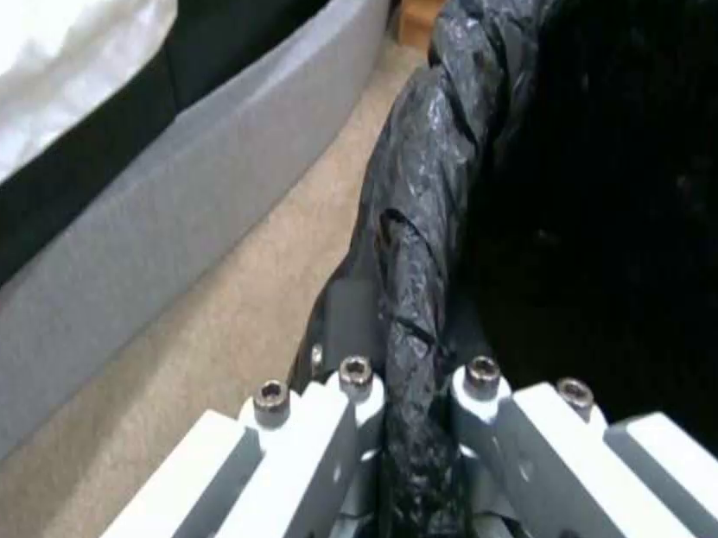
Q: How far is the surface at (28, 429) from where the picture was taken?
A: About 48.7 centimeters.
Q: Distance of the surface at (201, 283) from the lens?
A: About 64.1 centimeters.
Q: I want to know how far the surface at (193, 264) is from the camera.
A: About 61.8 centimeters.
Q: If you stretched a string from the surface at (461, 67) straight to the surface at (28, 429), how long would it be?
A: About 58.0 centimeters.
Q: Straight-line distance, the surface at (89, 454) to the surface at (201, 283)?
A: About 22.5 centimeters.
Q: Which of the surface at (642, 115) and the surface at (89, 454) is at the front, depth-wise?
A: The surface at (642, 115).
